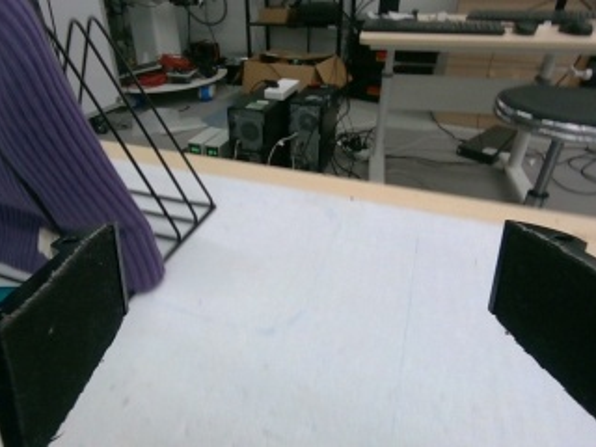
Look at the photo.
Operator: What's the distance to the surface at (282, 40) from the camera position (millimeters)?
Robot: approximately 3193 millimeters
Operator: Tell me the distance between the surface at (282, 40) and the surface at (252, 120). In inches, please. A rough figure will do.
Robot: approximately 75 inches
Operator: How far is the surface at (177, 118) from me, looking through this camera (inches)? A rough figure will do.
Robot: approximately 102 inches
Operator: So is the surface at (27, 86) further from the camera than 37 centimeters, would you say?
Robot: nope
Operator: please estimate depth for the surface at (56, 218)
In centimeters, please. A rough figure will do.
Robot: approximately 27 centimeters
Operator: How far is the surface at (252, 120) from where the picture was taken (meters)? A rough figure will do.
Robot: approximately 1.61 meters
